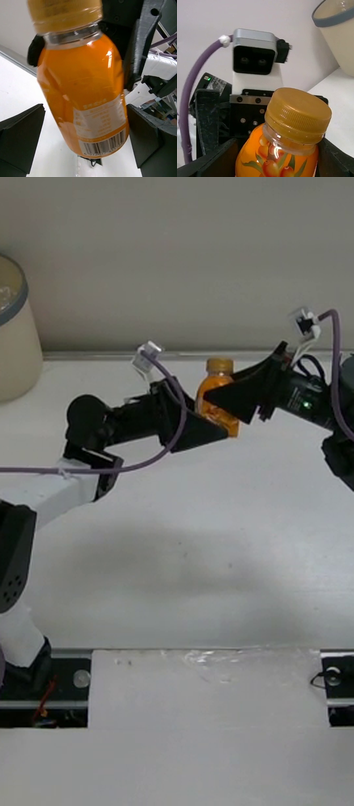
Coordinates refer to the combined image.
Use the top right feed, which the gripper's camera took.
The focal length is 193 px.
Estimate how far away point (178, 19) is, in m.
0.58
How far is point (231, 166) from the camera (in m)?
0.12
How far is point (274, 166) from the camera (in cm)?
10.9
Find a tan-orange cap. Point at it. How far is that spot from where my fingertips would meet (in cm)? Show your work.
Where the fingertips would meet: at (278, 141), depth ≈ 14.9 cm
Tan-orange cap: at (298, 115), depth ≈ 10.5 cm
Forward = object depth − fingertip depth = 10.5 − 14.9 = -4.4 cm
Right of the fingertips ≈ 1.3 cm
Down from the fingertips ≈ -2.0 cm
Total distance = √(forward² + right² + down²) = √((-4.4)² + 1.3² + (-2.0)²) = 5.0 cm
